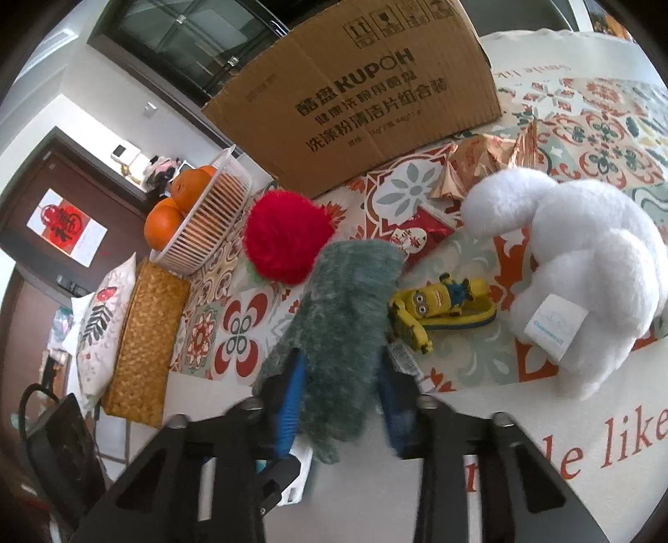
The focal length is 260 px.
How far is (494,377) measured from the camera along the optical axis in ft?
0.347

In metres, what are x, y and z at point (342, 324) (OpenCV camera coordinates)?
(0.002, 0.017, 0.117)

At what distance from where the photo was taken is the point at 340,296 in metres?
0.122

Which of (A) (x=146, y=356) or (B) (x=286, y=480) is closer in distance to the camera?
(B) (x=286, y=480)

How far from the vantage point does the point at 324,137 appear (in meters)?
0.197

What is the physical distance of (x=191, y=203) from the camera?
31.5 cm

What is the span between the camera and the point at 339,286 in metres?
0.124

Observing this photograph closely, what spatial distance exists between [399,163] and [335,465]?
0.246 m

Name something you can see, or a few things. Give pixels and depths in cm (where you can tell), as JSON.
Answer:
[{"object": "green fuzzy glove", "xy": [347, 318], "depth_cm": 11.5}, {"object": "white plush", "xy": [585, 267]}]

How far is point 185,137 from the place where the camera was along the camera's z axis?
132.1cm

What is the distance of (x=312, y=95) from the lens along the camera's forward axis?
0.161 metres

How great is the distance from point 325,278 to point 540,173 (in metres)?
0.124

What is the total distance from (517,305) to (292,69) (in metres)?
0.209

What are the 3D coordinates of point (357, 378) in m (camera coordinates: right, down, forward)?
(0.009, 0.040, 0.109)

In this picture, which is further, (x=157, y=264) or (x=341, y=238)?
(x=157, y=264)

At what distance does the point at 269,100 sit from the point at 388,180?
124mm

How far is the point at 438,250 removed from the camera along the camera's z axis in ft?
0.512

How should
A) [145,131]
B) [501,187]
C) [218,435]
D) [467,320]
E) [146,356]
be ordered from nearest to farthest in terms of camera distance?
[218,435], [501,187], [467,320], [146,356], [145,131]
